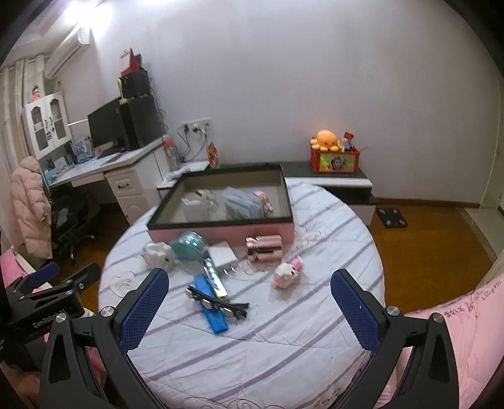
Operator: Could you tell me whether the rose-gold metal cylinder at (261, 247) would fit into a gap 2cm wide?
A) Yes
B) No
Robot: B) No
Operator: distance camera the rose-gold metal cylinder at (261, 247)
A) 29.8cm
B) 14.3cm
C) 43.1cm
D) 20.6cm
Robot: A) 29.8cm
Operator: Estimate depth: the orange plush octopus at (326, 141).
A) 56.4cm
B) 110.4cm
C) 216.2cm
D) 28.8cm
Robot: B) 110.4cm
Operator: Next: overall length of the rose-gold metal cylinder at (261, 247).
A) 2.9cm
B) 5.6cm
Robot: B) 5.6cm
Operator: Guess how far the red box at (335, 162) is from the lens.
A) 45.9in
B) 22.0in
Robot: A) 45.9in
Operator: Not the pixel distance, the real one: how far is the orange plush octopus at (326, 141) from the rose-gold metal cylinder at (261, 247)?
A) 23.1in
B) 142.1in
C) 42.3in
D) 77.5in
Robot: C) 42.3in
